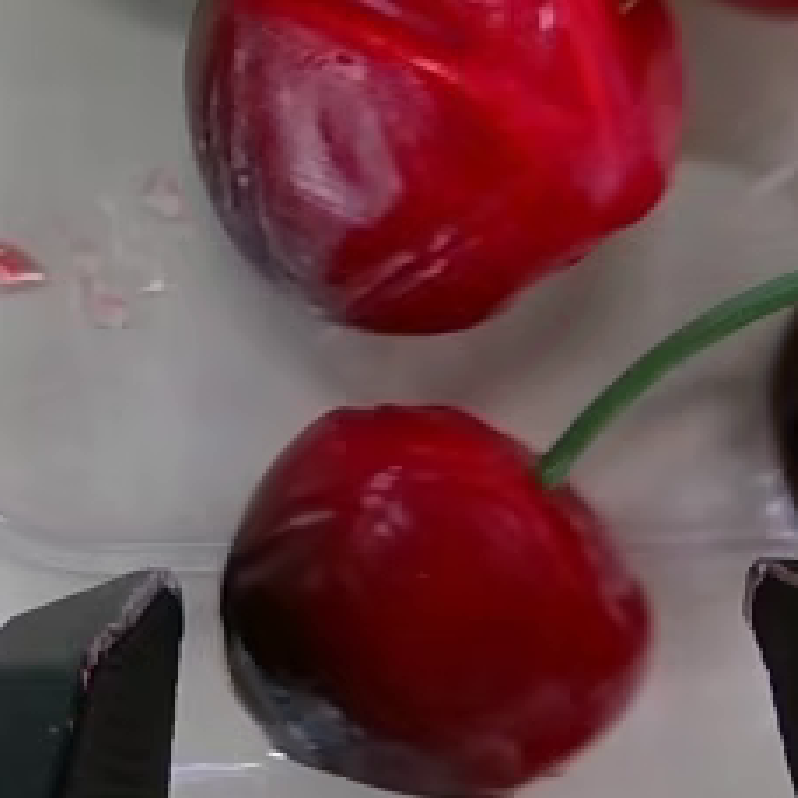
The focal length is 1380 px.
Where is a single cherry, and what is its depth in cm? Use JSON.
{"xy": [439, 603], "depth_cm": 9.2}
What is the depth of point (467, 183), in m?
0.080
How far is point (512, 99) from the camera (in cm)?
7.9
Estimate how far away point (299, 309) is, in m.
0.103
